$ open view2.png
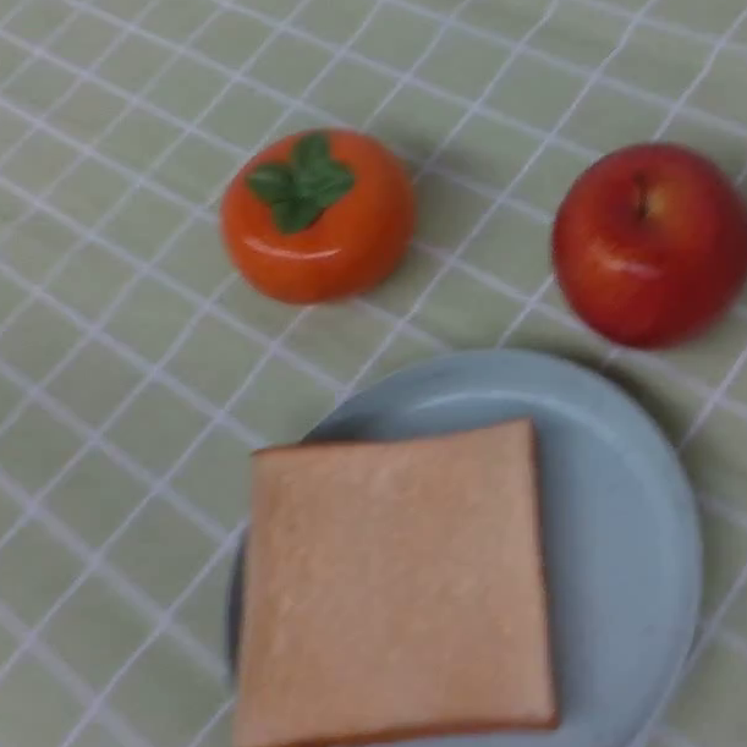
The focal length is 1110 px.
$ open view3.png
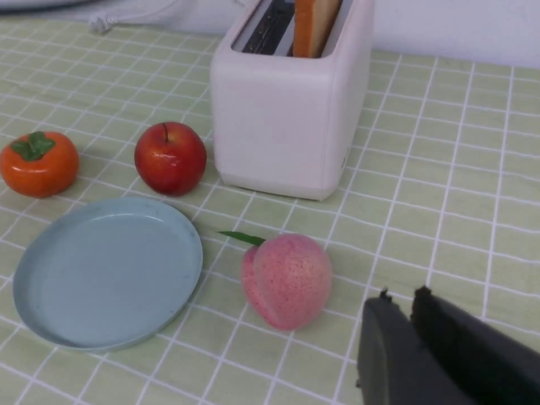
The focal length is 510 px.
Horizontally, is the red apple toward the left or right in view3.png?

left

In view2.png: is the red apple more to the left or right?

right

